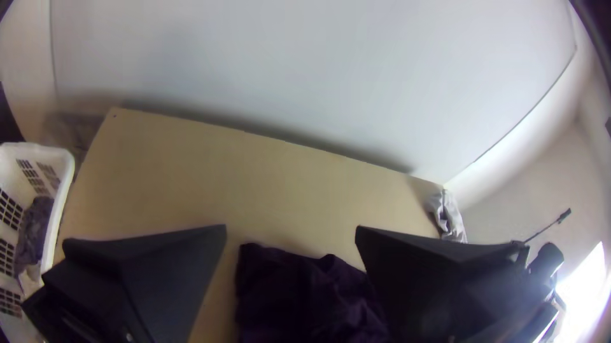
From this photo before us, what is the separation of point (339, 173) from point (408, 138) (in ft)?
1.237

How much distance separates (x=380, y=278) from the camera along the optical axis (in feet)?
0.263

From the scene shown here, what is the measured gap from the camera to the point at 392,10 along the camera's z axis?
0.349m

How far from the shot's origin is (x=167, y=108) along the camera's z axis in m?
0.535

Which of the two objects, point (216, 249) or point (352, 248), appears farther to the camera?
point (352, 248)

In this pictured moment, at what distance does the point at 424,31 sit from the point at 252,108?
513 millimetres

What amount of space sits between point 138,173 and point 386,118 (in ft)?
2.249

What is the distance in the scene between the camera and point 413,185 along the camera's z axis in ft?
2.287

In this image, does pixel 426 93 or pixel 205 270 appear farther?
pixel 426 93

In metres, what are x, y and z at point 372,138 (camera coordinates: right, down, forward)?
(0.284, -0.128, 0.714)

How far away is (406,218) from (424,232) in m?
0.095

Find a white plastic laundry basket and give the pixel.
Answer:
(66,184)

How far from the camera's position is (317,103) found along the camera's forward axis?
58.0 centimetres

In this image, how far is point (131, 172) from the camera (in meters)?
0.331

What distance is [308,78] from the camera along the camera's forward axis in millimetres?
512

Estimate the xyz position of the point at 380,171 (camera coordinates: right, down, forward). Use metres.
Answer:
(0.280, -0.012, 0.644)

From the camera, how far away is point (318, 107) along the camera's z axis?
1.952 feet

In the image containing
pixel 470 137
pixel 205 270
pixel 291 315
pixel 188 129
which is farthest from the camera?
pixel 470 137
